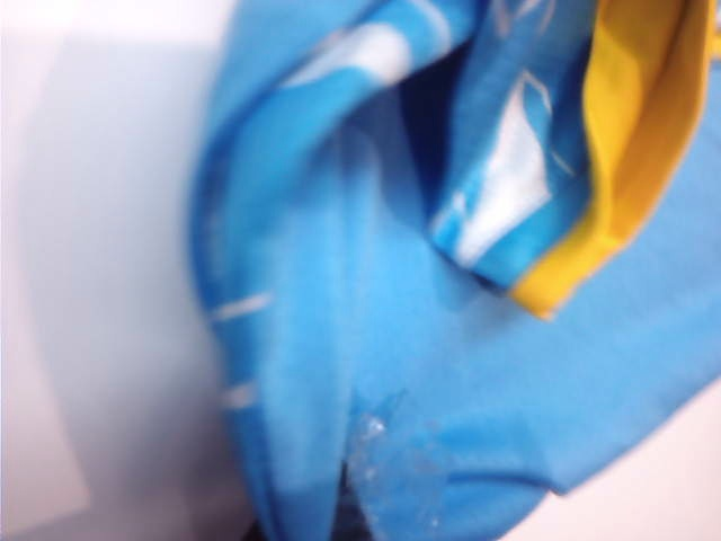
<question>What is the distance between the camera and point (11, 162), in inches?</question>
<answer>I'd estimate 4.0 in.</answer>
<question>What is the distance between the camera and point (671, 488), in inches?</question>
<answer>I'd estimate 8.8 in.</answer>
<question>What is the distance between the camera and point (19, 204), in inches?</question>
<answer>I'd estimate 4.1 in.</answer>
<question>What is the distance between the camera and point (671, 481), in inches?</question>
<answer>I'd estimate 8.8 in.</answer>
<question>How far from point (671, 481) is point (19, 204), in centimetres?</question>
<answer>Around 25.7 cm.</answer>
